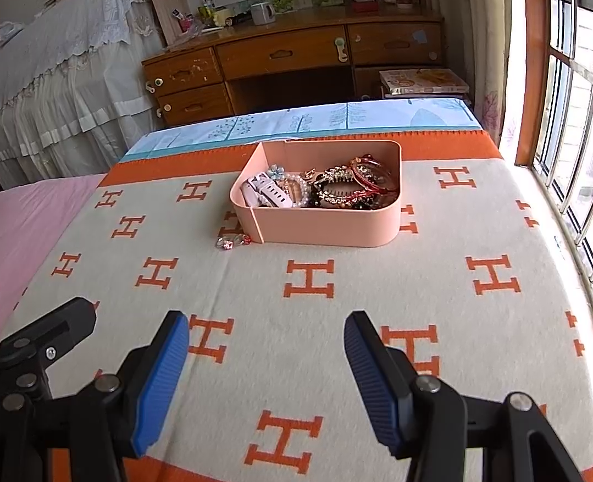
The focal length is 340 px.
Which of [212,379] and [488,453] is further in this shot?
[212,379]

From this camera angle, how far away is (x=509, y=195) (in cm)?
33.3

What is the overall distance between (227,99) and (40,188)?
800 mm

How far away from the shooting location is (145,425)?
6.6 cm

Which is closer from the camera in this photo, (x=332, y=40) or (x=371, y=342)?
(x=371, y=342)

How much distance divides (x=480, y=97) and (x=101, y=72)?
1.406m

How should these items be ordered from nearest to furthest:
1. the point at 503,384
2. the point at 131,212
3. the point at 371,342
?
the point at 371,342
the point at 503,384
the point at 131,212

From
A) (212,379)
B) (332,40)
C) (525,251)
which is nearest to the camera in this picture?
(212,379)

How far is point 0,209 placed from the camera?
90.6cm

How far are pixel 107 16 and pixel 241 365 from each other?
154.0 cm

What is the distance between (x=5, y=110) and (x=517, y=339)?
2.382m

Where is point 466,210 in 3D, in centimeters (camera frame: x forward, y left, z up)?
(33.2, -18.6, 3.1)

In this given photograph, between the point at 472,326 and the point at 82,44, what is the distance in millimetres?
1704

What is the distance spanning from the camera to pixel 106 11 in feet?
3.407

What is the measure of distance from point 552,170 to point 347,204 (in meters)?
0.820

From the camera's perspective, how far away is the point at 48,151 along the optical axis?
1424 millimetres

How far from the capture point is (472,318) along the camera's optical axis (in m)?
0.247

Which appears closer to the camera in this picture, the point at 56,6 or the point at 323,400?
the point at 323,400

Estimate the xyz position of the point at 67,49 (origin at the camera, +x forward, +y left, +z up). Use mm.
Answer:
(1125, 1065, 912)

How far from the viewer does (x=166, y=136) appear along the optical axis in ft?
2.062

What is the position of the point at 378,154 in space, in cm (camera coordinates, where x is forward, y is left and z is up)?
(38.3, -9.9, 10.1)

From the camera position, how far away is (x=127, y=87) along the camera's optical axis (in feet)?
4.012

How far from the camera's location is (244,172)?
0.374 meters
